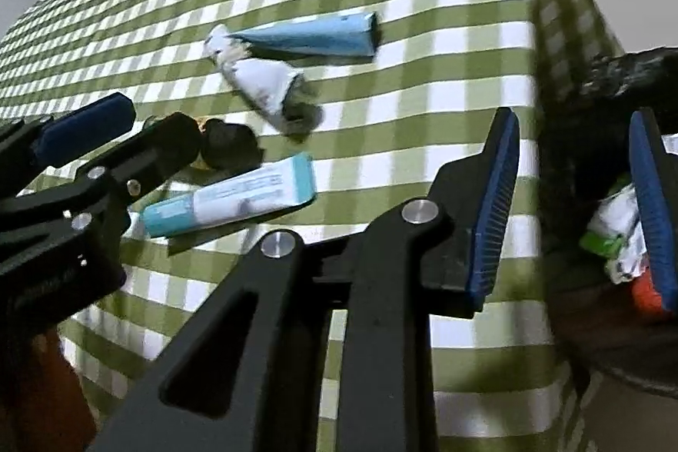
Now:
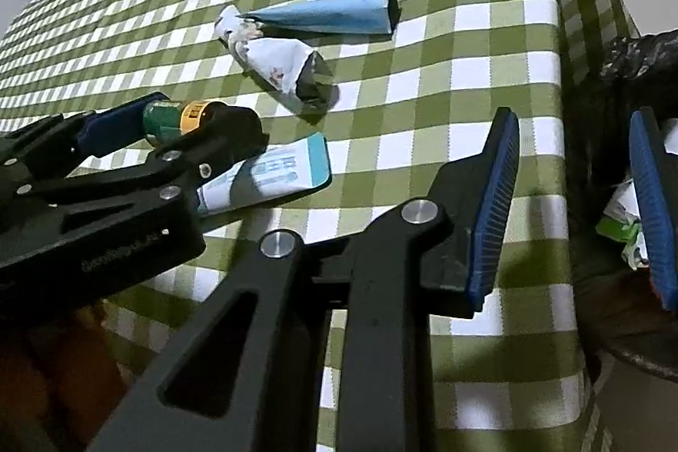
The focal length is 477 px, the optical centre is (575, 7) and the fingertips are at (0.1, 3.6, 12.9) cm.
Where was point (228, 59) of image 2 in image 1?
[218, 78]
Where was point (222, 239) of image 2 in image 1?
[212, 252]
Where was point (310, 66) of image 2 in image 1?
[295, 87]
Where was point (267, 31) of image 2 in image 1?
[255, 52]
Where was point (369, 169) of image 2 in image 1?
[351, 188]
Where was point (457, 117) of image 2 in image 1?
[435, 138]
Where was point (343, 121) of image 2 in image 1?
[327, 141]
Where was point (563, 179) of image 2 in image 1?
[537, 200]
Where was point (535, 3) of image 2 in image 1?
[511, 27]
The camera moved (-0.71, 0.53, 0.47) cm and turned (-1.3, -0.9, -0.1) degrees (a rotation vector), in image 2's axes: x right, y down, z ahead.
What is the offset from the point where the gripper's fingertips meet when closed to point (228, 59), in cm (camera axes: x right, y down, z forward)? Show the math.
Same point in image 1: (218, 78)
Lens distortion: too large to triangulate
Depth ≈ 19.4 cm
Right of the camera ≈ -17.7 cm
Down from the camera ≈ 2.7 cm
From the fingertips = (right, down, depth) - fingertips = (-17.7, 2.7, 19.4) - (0.1, 3.6, 12.9) = (-17.8, -0.9, 6.5) cm
Between the fingers? no
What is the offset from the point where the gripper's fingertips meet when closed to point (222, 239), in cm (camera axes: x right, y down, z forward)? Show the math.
Same point in image 1: (212, 252)
Lens distortion: too large to triangulate
Depth ≈ 12.5 cm
Right of the camera ≈ -13.2 cm
Down from the camera ≈ 8.7 cm
From the fingertips = (right, down, depth) - fingertips = (-13.2, 8.7, 12.5) - (0.1, 3.6, 12.9) = (-13.3, 5.1, -0.4) cm
Between the fingers? no
